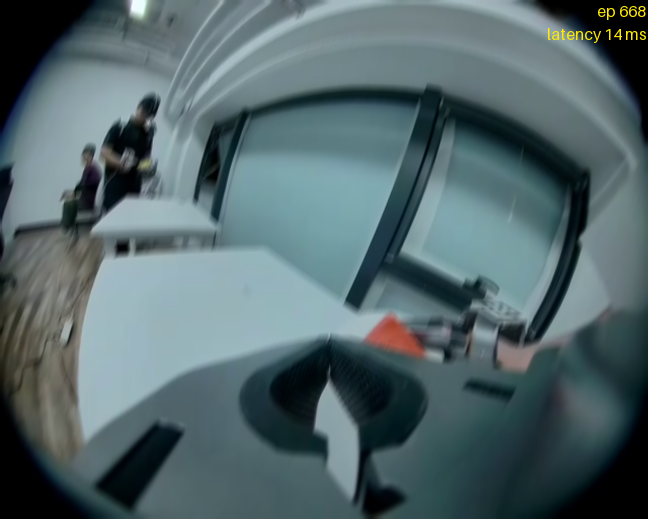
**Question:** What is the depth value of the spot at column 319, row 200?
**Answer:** Close to 85.7cm.

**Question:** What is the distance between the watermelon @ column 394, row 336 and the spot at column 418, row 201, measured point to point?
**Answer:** Best guess: 61.2cm.

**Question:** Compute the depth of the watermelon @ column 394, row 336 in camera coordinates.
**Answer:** 15.3cm, roughly.

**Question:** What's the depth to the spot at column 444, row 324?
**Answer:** It's roughly 16.1cm from the lens.

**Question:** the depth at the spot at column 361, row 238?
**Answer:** It's about 75.2cm away.

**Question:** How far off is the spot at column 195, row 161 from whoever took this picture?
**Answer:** Depth: 163.8cm.

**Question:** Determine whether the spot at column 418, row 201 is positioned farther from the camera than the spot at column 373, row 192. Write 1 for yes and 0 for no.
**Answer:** 0

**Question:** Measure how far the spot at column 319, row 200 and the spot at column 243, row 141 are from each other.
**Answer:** Straight line: 127.9cm.

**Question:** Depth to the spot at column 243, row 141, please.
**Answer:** 125.0cm from the camera.

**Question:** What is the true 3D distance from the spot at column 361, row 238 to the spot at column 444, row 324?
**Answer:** Roughly 62.1cm.

